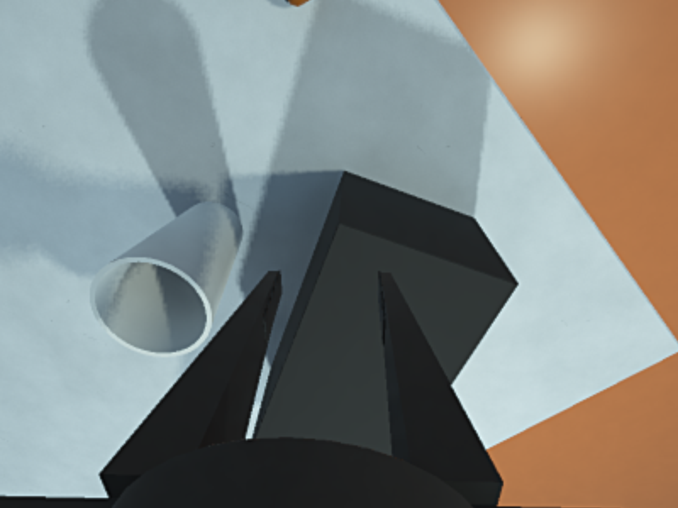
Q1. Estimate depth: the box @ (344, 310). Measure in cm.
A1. 24.2 cm

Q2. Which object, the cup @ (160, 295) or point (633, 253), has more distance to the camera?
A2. Point (633, 253)

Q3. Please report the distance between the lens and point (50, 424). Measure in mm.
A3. 449 mm

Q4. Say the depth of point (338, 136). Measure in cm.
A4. 29.3 cm

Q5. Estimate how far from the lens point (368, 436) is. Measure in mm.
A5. 292 mm

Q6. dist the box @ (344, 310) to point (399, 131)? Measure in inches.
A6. 5.4 in

